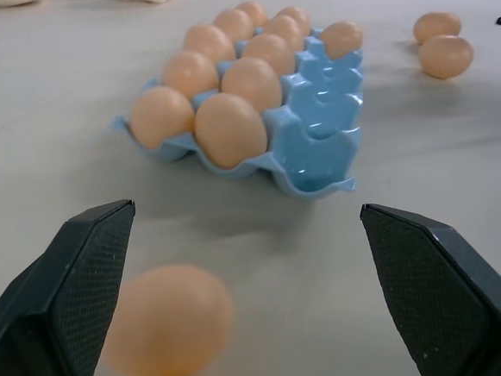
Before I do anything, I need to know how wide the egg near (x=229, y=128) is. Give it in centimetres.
approx. 3.5 centimetres
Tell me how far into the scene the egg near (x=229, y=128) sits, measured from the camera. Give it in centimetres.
approx. 17.8 centimetres
